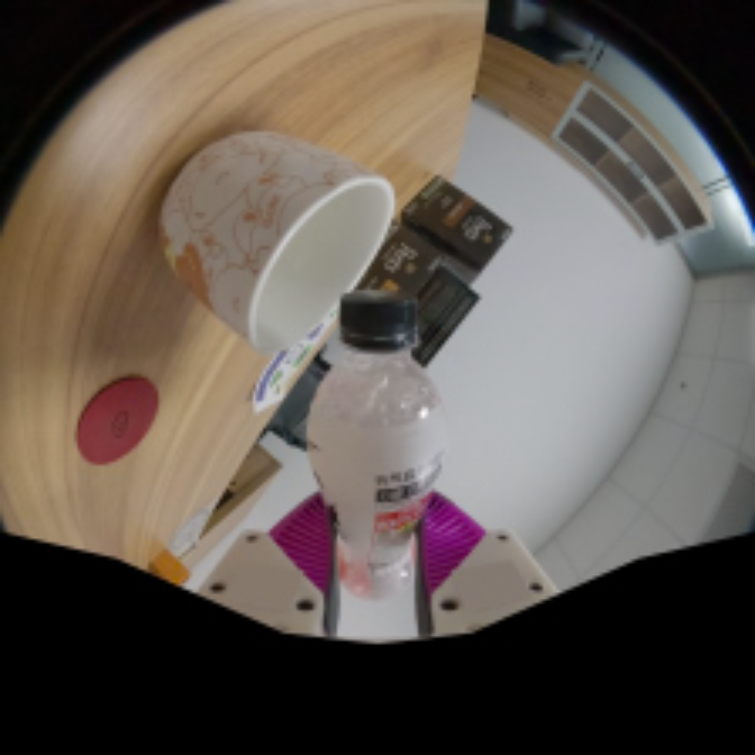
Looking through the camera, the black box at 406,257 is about 381 mm away.
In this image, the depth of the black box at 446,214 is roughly 376 mm.
